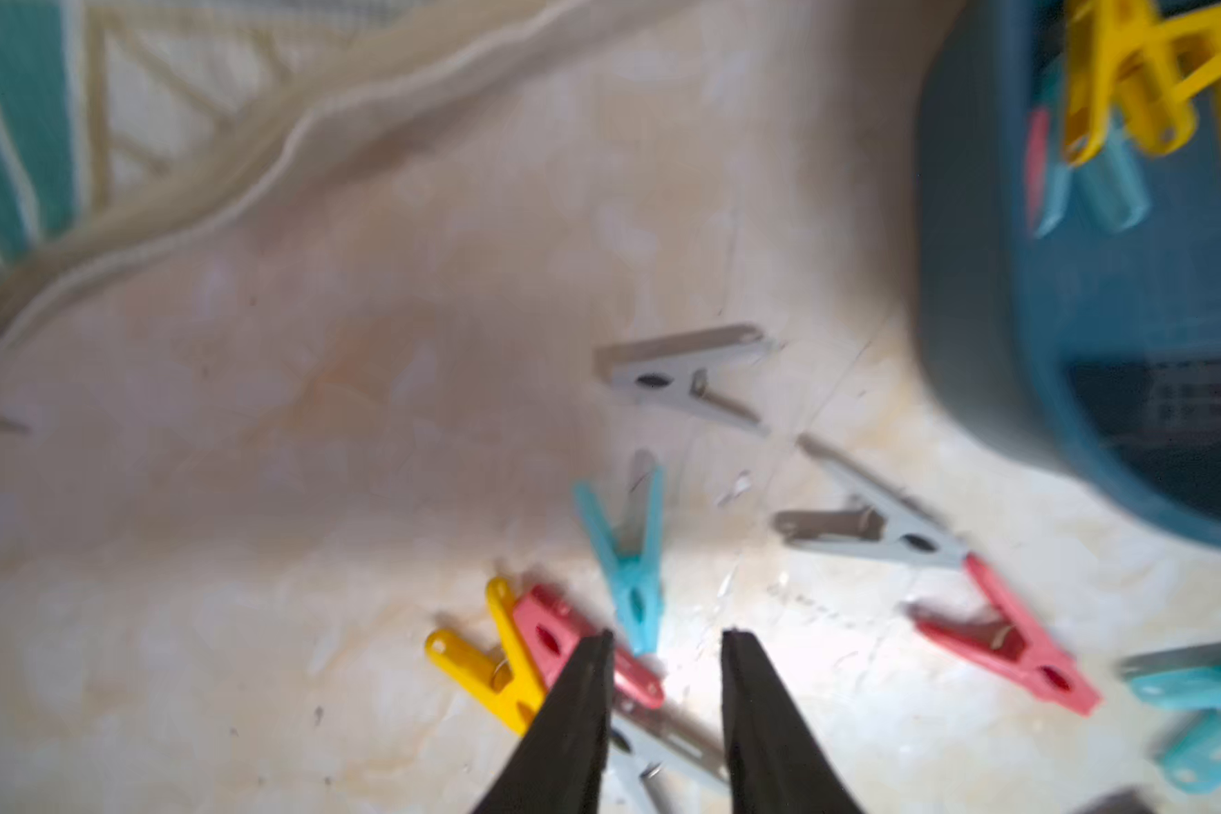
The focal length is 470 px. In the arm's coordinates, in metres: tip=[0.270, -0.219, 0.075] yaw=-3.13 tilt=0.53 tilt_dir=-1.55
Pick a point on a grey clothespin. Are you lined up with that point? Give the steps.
Grey clothespin: at (884, 530)
Where the gripper would land: (663, 568)
Error right in the picture ≈ 0.069 m
Error up in the picture ≈ 0.013 m
Picture right, in the arm's axes = (cos(yaw), sin(yaw)) = (cos(-3.13), sin(-3.13)) = (-1.000, -0.012)
Picture up, in the arm's axes = (-sin(yaw), cos(yaw)) = (0.012, -1.000)
Move = error right × picture right + error up × picture up = 0.069 × (-1.000, -0.012) + 0.013 × (0.012, -1.000) = (-0.069, -0.014) m
Goal = tip + move = (0.270, -0.219) + (-0.069, -0.014) = (0.201, -0.233) m
Distance to move = √((-0.069)² + (-0.014)²) = 0.070 m
Lined up (within 0.02 m)? 0.070 ≥ 0.02, so no
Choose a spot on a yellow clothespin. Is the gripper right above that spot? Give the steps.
Yellow clothespin: at (506, 685)
Where the gripper would land: (663, 568)
Error right in the picture ≈ -0.051 m
Error up in the picture ≈ -0.033 m
Picture right, in the arm's axes = (cos(yaw), sin(yaw)) = (cos(-3.13), sin(-3.13)) = (-1.000, -0.012)
Picture up, in the arm's axes = (-sin(yaw), cos(yaw)) = (0.012, -1.000)
Move = error right × picture right + error up × picture up = -0.051 × (-1.000, -0.012) + (-0.033) × (0.012, -1.000) = (0.051, 0.034) m
Goal = tip + move = (0.270, -0.219) + (0.051, 0.034) = (0.321, -0.185) m
Distance to move = √(0.051² + 0.034²) = 0.061 m
Lined up (within 0.02 m)? 0.061 ≥ 0.02, so no
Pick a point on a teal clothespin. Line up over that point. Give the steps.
Teal clothespin: at (1211, 752)
Where the gripper would land: (663, 568)
Error right in the picture ≈ 0.177 m
Error up in the picture ≈ -0.057 m
Picture right, in the arm's axes = (cos(yaw), sin(yaw)) = (cos(-3.13), sin(-3.13)) = (-1.000, -0.012)
Picture up, in the arm's axes = (-sin(yaw), cos(yaw)) = (0.012, -1.000)
Move = error right × picture right + error up × picture up = 0.177 × (-1.000, -0.012) + (-0.057) × (0.012, -1.000) = (-0.178, 0.055) m
Goal = tip + move = (0.270, -0.219) + (-0.178, 0.055) = (0.092, -0.164) m
Distance to move = √((-0.178)² + 0.055²) = 0.186 m
Already lined up (within 0.02 m)? 0.186 ≥ 0.02, so no
